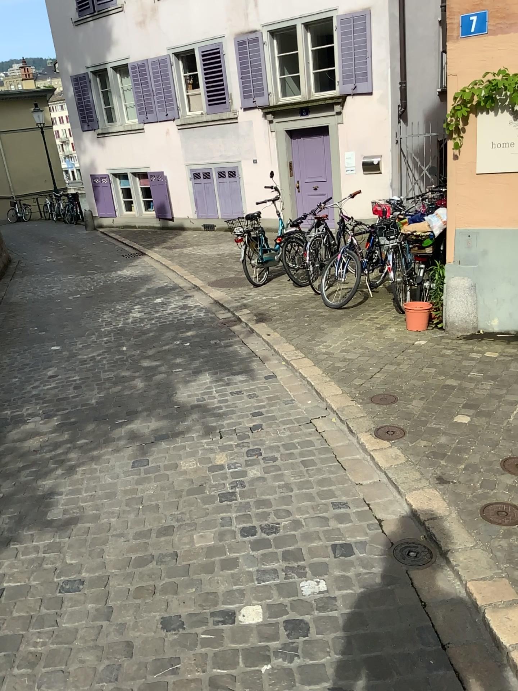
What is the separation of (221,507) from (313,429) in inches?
38.0

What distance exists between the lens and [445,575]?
2262 mm

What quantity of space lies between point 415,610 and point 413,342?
299 centimetres

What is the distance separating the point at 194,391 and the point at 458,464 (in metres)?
2.13

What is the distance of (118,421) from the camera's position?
13.1ft

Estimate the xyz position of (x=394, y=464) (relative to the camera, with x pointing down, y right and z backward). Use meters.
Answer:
(0.67, 0.72, -3.06)

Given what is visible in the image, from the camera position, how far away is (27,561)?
2.56 m

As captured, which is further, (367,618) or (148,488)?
(148,488)

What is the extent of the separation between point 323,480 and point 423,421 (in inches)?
32.4

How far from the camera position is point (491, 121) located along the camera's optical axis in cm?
449

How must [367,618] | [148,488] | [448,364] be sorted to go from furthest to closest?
[448,364]
[148,488]
[367,618]

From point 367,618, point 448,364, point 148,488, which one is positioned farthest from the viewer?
point 448,364

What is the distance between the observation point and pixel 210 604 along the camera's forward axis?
220 cm

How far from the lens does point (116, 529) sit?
2744mm

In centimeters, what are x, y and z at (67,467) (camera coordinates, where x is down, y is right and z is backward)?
(76, -112, -339)

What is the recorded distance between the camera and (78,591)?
2342 millimetres

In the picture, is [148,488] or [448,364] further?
[448,364]

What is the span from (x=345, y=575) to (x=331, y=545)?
198mm

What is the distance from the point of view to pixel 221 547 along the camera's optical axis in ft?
8.33

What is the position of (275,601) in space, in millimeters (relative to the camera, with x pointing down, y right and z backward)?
(1003, 66, -2193)

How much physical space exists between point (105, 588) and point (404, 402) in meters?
2.20

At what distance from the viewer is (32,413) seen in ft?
13.9
